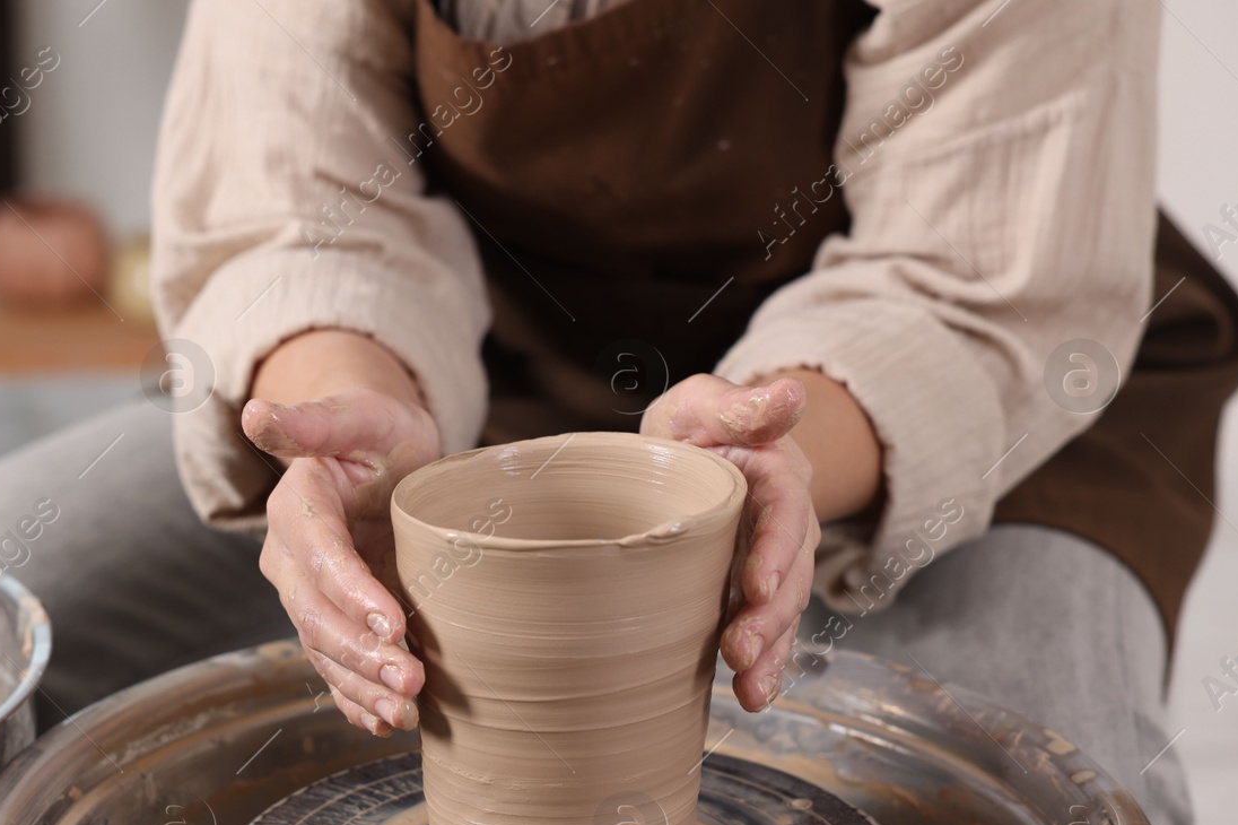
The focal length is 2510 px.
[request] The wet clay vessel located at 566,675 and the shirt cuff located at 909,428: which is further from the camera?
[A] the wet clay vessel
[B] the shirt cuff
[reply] B
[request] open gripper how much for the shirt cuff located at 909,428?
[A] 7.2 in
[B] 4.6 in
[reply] B
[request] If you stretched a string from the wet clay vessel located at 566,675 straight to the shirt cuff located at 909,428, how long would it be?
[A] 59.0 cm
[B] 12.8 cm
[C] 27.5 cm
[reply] C
